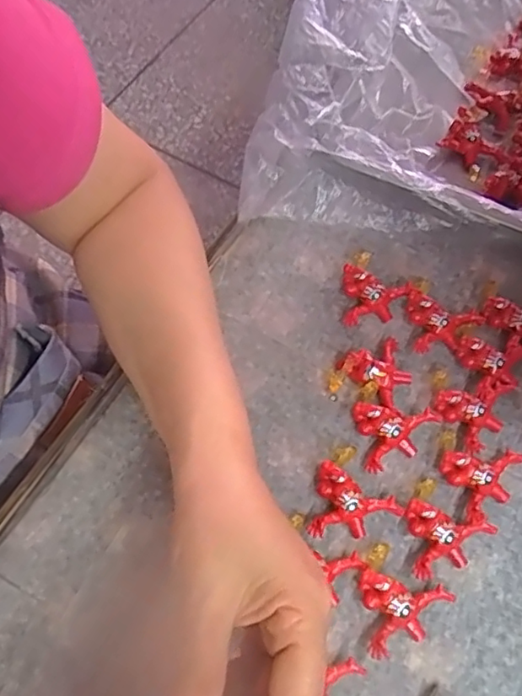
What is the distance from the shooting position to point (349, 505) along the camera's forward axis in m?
0.31

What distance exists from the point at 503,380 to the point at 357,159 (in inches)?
6.65

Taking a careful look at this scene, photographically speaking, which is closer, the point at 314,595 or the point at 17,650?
the point at 314,595

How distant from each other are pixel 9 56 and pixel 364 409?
9.34 inches

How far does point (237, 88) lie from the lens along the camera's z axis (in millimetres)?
1487

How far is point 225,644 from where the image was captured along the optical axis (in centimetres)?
22.4

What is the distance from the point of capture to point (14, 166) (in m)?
0.28

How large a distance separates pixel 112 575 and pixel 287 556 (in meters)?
0.12

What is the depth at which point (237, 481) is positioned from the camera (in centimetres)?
25.3

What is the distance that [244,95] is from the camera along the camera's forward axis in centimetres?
146.0

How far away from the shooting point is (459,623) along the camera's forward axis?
0.30m

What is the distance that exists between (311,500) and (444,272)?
0.17 m

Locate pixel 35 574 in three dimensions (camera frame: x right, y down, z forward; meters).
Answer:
(-0.114, 0.115, 0.310)

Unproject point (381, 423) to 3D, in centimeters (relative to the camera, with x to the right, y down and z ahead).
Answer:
(6.8, 4.2, 32.7)

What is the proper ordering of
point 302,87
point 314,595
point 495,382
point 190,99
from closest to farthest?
point 314,595, point 495,382, point 302,87, point 190,99

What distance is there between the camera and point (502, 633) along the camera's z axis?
296mm

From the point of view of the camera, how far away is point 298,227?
1.297 feet

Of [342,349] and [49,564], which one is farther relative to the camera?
[342,349]

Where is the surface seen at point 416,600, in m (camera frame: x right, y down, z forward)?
(0.078, 0.127, 0.294)

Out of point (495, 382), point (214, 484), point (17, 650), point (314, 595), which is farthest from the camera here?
point (495, 382)

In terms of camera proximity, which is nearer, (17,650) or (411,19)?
(17,650)

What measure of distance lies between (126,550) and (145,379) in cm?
9.1

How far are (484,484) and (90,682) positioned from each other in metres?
0.22
